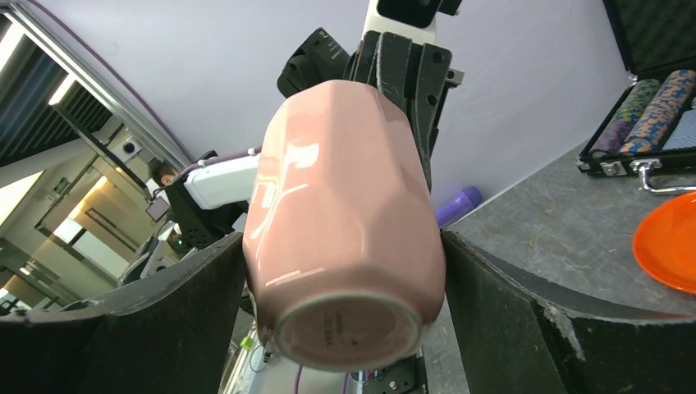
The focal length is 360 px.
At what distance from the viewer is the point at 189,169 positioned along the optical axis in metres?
0.48

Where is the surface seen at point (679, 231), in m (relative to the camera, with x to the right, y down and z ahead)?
(0.381, 0.039, 0.402)

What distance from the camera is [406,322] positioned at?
10.7 centimetres

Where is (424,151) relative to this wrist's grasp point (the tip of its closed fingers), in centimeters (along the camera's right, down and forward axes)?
(4.6, -4.3, 5.2)

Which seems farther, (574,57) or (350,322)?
(574,57)

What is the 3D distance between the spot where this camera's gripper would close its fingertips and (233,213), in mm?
412

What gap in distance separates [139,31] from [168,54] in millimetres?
66

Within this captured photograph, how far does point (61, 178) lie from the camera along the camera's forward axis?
154.91 inches

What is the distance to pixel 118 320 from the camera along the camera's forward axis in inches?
2.59

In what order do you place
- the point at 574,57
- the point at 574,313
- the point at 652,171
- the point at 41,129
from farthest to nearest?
the point at 41,129 > the point at 574,57 > the point at 652,171 > the point at 574,313

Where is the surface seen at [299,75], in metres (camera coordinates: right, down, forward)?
(-0.042, -0.110, 0.317)

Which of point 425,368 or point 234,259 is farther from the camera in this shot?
point 425,368

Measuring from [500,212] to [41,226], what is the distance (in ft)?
15.62

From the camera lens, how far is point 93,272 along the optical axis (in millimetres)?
3978

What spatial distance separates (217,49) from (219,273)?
2.286ft

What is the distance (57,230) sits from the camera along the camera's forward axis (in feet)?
12.66

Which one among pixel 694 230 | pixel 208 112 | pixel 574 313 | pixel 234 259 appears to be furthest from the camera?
pixel 208 112

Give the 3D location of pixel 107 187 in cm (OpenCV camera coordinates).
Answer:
(-275.8, -12.3, 407.2)

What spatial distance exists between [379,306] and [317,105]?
90mm

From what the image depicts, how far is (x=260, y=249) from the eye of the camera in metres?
0.11

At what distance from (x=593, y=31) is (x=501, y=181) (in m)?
0.32

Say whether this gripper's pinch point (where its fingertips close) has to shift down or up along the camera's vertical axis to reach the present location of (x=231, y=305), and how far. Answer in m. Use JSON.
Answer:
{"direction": "down", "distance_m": 0.022}

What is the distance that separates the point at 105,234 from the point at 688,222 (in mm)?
4749

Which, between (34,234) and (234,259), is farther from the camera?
(34,234)

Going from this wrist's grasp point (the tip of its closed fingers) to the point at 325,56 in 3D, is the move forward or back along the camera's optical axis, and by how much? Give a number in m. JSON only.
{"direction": "forward", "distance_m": 0.163}

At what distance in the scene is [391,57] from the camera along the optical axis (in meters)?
0.23

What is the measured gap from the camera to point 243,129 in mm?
771
